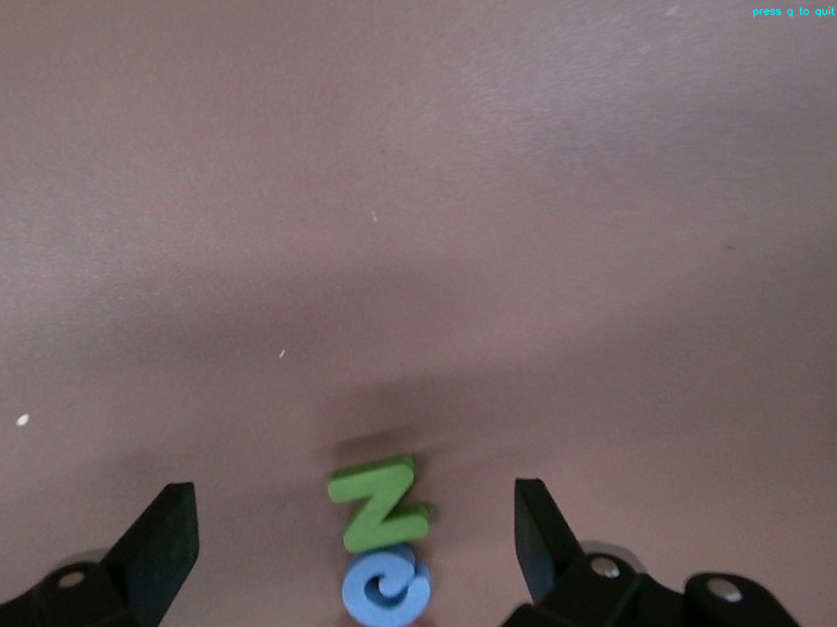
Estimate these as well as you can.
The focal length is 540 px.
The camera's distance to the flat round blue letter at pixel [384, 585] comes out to 203 mm.
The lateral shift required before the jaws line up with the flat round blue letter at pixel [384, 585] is 9 mm right.
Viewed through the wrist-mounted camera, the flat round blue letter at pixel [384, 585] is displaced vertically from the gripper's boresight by 54 mm down.
